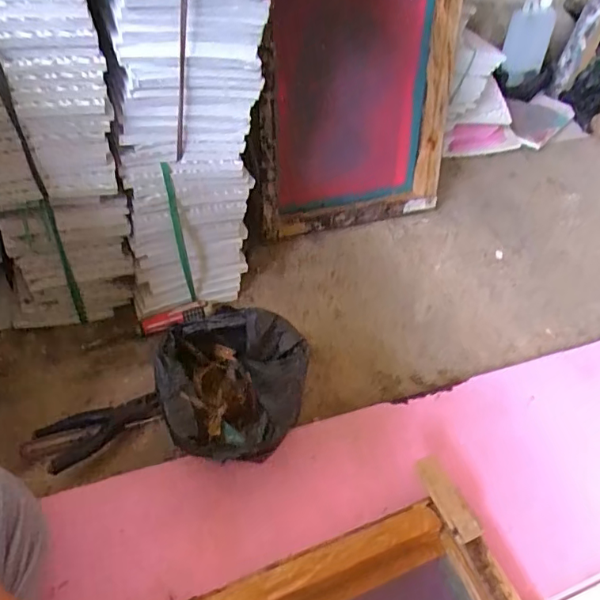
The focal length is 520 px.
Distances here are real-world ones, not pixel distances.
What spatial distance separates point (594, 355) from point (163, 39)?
27.66 inches

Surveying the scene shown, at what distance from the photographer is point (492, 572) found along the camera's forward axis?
1.694 feet

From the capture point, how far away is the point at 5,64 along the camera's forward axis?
470mm

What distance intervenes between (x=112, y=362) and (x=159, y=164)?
0.28m

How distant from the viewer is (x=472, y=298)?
85.8 centimetres

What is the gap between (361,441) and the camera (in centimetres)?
64.2

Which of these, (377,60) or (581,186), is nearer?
(377,60)

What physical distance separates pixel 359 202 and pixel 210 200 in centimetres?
33.2

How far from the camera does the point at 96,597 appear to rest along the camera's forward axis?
20.41 inches

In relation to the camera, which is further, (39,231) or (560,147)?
(560,147)

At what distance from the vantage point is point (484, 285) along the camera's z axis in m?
0.88

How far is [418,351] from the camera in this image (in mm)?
772

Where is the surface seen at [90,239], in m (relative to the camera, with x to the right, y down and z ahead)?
(-0.268, -0.078, 0.662)

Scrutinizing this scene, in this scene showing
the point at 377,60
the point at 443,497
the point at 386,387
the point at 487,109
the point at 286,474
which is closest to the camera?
the point at 443,497

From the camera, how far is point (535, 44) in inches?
45.43

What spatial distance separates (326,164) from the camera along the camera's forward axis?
3.559ft

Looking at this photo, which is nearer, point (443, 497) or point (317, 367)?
point (443, 497)

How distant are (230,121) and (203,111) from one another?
1.41 inches

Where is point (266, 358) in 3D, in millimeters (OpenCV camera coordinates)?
(-37, 65, 573)

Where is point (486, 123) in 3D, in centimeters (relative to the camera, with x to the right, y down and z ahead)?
(37.9, -35.9, 105.2)

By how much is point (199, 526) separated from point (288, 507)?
3.99 inches

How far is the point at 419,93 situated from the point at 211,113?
0.44 metres

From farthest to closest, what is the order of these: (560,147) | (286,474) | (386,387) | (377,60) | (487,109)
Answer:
(560,147), (487,109), (377,60), (386,387), (286,474)
